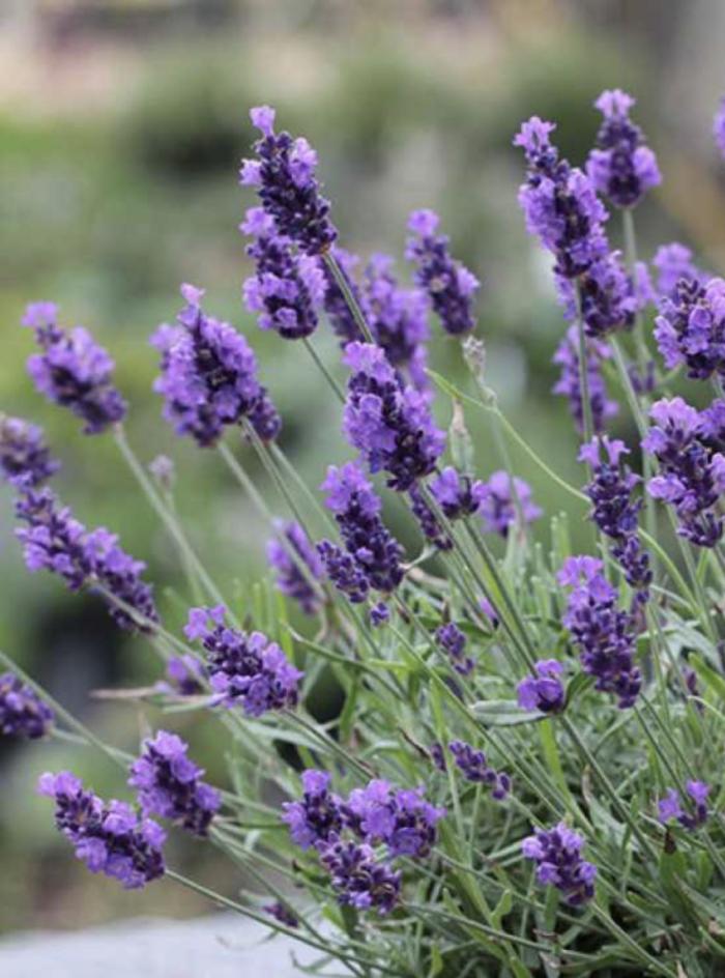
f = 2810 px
Which is at less depth: the point at [132, 840] or the tall flower stem @ [166, 515]?

The point at [132, 840] is closest.

Say how far the tall flower stem @ [166, 515] is from the point at [222, 371]. Answer in meters.

Best guess: 0.153 m.

Report the depth value at the point at [222, 371]. Answer in meters.

Estimated at 0.624 m.

What's the distance from my viewpoint to the purple lavender flower spike @ [618, 508] in meters?

0.601 m.

So how far away from us is the point at [89, 814] in this picture in meters?

0.618 m, roughly.

Is the point at [369, 534] more than 0.2 m from where the picture was taken? Reply YES or NO.

YES

